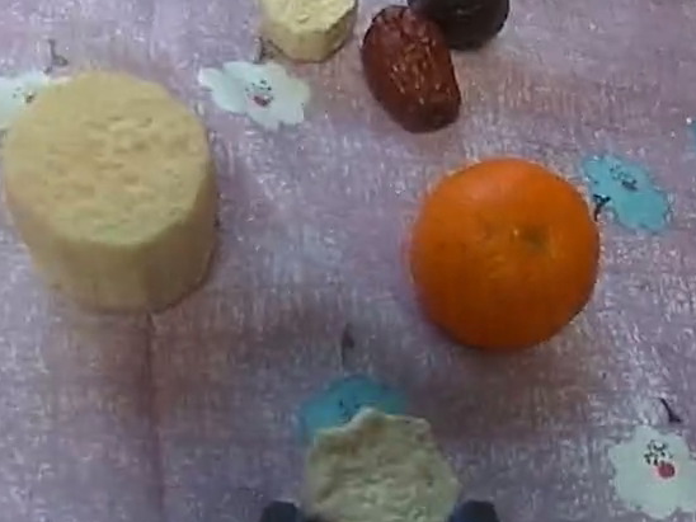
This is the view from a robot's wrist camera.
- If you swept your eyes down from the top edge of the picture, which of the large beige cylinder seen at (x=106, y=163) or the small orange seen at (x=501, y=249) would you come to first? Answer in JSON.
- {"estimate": "the large beige cylinder"}
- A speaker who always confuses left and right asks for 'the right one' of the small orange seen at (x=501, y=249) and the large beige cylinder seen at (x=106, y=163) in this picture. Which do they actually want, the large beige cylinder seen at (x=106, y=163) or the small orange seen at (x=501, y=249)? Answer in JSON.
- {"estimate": "the large beige cylinder"}
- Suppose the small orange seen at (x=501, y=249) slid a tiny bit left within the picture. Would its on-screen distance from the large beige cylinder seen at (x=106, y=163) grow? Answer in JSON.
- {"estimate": "no"}
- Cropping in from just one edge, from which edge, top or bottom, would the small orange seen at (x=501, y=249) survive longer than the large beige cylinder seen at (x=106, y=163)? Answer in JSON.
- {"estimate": "top"}
